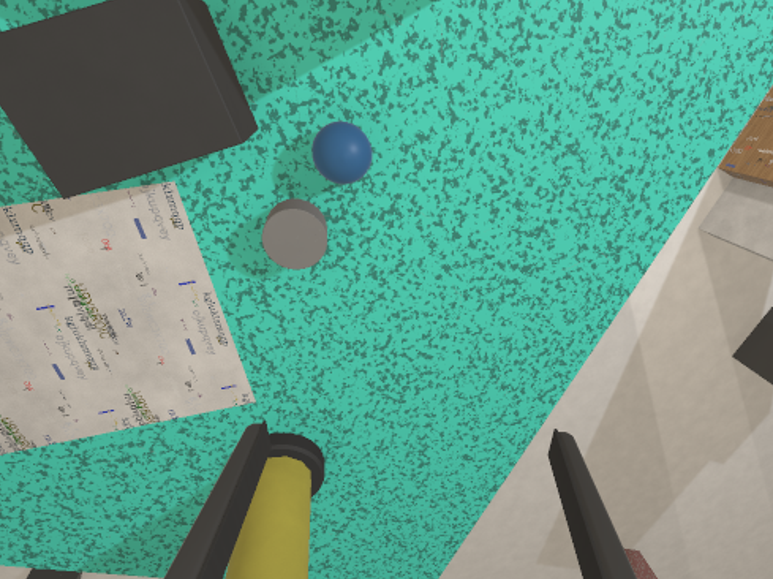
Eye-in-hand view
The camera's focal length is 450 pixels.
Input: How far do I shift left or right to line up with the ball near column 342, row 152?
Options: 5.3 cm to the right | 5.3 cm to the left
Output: 5.3 cm to the left
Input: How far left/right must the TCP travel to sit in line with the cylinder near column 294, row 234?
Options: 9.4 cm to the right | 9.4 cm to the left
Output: 9.4 cm to the left
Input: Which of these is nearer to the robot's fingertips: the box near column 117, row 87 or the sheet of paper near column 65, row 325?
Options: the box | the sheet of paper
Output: the box
